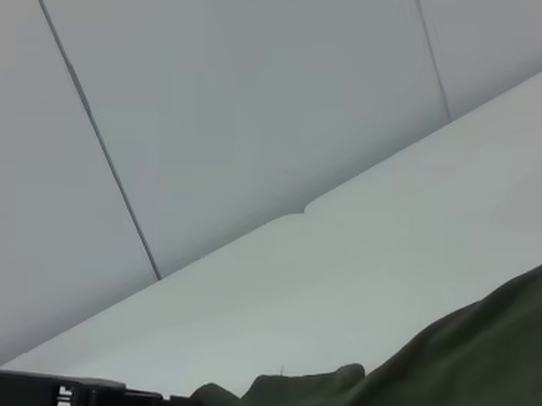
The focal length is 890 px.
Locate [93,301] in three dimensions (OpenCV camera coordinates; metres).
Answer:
(-0.176, 0.098, 0.877)

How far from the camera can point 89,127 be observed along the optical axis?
2.775 feet

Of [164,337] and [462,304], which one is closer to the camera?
[462,304]

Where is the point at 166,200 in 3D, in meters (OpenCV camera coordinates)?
(-0.105, -0.003, 0.894)

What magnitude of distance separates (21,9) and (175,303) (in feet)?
0.979

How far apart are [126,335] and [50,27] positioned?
0.289 meters

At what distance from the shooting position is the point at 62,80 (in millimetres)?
826

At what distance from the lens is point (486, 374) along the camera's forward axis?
542mm

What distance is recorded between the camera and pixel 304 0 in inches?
36.23

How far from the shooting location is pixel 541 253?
66.7 cm

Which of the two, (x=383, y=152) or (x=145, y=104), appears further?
(x=383, y=152)

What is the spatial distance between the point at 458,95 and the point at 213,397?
0.547 metres

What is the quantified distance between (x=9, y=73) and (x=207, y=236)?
0.258 metres

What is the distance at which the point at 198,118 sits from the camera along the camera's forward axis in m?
0.893

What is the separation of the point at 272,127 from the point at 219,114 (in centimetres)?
6.2

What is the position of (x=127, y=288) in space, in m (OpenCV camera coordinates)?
(-0.144, 0.086, 0.891)

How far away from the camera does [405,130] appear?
100.6 cm

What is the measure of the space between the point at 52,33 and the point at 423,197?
0.372 meters

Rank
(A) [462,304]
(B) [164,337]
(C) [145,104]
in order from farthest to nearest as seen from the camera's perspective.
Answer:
(C) [145,104], (B) [164,337], (A) [462,304]

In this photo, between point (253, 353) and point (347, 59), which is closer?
point (253, 353)

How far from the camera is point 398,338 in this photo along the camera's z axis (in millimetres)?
622

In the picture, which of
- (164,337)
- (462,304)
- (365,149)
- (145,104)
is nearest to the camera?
(462,304)

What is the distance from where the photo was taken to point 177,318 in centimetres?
78.4
